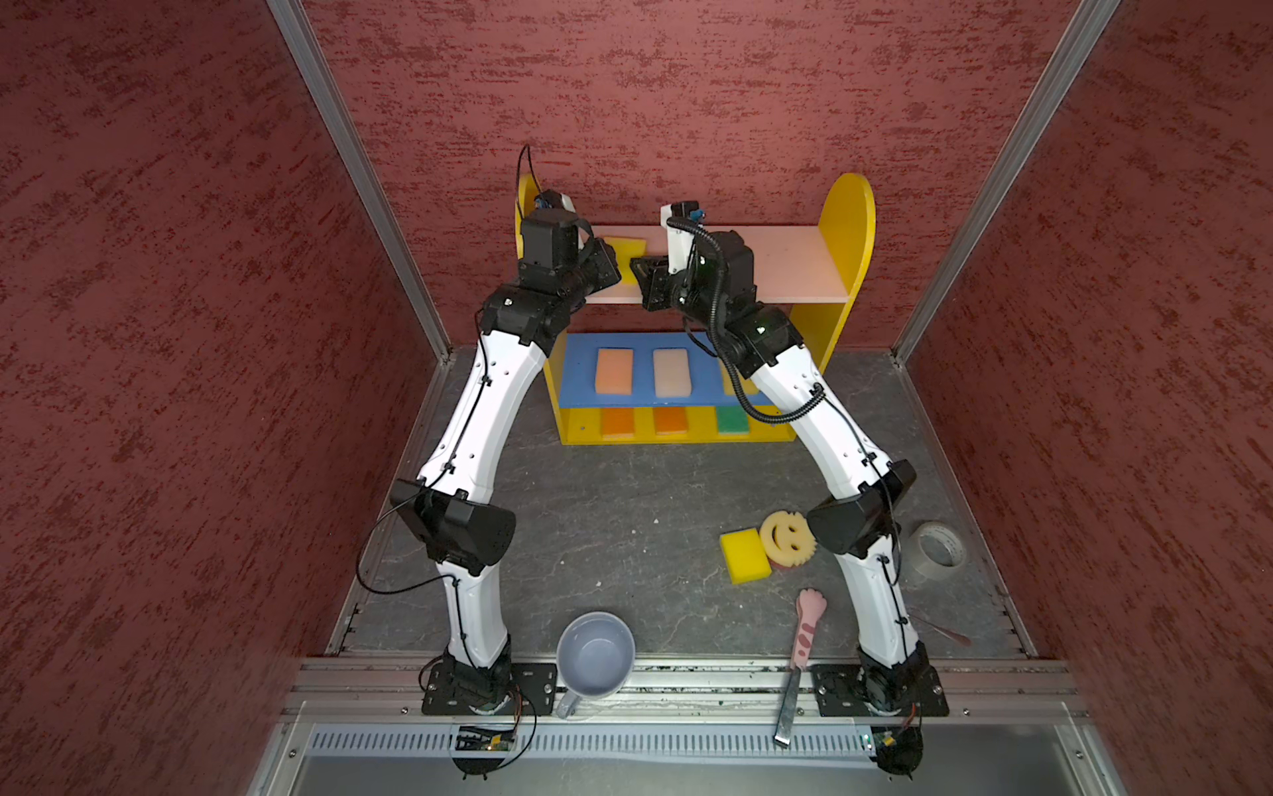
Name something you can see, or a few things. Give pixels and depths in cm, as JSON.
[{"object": "salmon orange sponge", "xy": [615, 367], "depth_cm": 97.2}, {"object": "beige pink sponge", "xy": [673, 377], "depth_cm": 97.5}, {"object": "yellow shelf unit pink blue", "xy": [606, 387], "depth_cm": 94.7}]
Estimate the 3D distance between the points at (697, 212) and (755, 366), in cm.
22.1
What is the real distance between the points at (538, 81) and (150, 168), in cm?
52.6
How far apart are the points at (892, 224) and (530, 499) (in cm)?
93.7
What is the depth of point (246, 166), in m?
0.67
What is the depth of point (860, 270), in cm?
71.4
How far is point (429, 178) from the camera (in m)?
0.93
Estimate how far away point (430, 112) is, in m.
0.84
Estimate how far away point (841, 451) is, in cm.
54.0
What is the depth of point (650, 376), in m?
0.97
